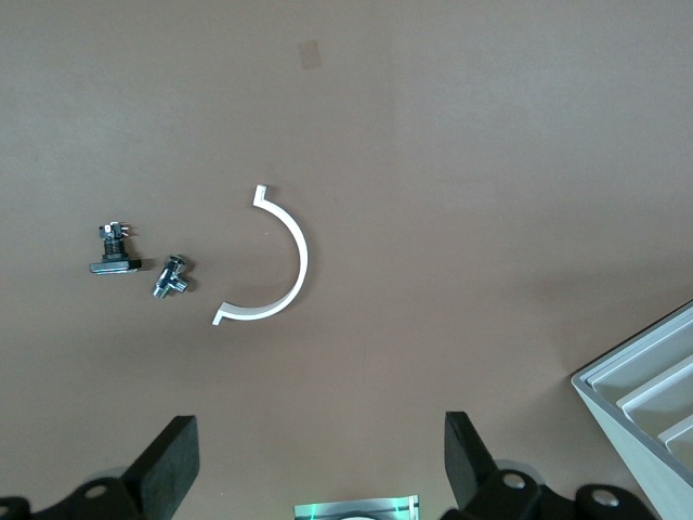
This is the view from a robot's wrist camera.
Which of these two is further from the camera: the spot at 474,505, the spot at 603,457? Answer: spot at 603,457
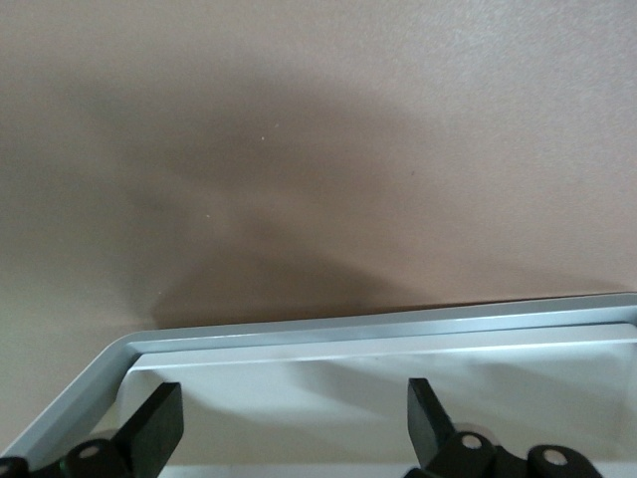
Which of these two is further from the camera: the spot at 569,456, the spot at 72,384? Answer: spot at 72,384
